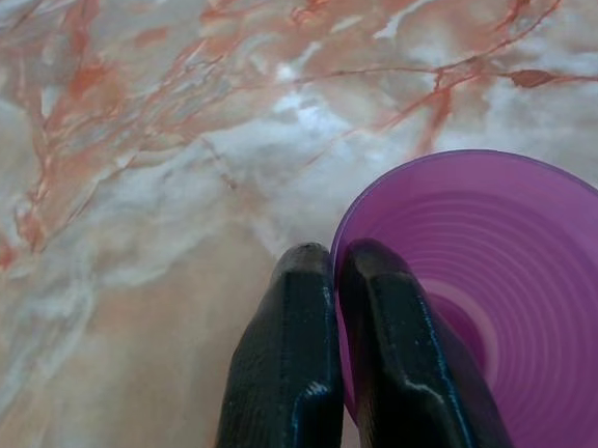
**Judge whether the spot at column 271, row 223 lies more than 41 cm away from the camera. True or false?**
False.

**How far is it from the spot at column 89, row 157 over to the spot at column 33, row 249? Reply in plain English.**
The vector from the spot at column 89, row 157 to the spot at column 33, row 249 has a length of 6.2 cm.

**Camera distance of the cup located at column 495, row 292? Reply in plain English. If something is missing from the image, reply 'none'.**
The cup located at column 495, row 292 appears at a camera distance of 13.0 cm.

